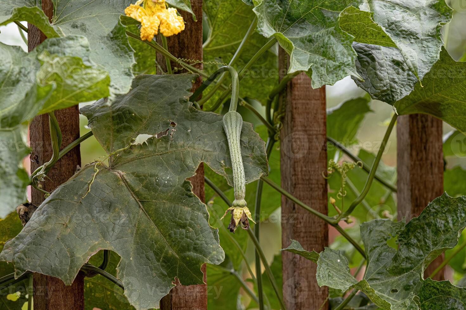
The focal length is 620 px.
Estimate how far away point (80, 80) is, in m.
0.69
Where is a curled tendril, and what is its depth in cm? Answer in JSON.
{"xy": [342, 173], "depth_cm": 106.4}
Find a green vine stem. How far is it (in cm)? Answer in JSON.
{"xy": [372, 170], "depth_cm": 101.8}
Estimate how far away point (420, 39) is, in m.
0.84
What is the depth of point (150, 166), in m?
0.84
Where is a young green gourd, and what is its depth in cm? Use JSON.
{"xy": [237, 172], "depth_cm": 78.5}
